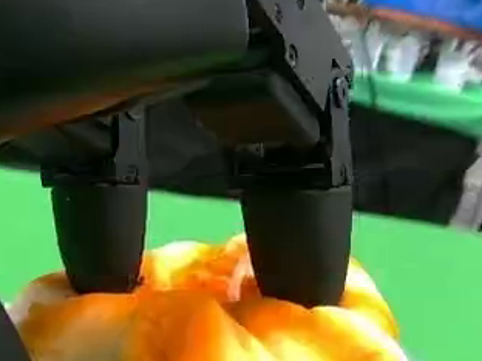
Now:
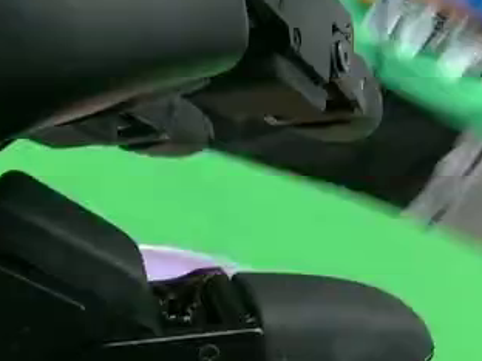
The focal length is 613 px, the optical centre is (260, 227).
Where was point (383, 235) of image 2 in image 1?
[410, 242]
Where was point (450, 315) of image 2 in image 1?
out of view
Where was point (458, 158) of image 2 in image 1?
out of view
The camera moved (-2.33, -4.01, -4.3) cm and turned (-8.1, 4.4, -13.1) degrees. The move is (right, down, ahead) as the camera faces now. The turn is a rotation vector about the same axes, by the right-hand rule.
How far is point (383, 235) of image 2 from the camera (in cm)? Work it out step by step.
Match in image 1: (410, 242)
Lens distortion: small
With the camera's turn undone = (410, 242) rotated by (8.1, -4.4, 13.1) degrees = (364, 184)
Disparity in y = 184 − 235 = -51 px
Pixels from centre = 184 − 227 = -43 px
Depth = (focal length × move down − pixels from centre × move ahead) / disparity = (613 × (-4.01) − (-43) × (-4.3)) / (-51) = (-2458.13 − 184.9) / (-51) = -2643.03 / (-51) = 51.8 cm
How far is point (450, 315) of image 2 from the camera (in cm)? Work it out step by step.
Match in image 1: out of view, so can't triangulate
Depth by eye ≈ 44.3 cm
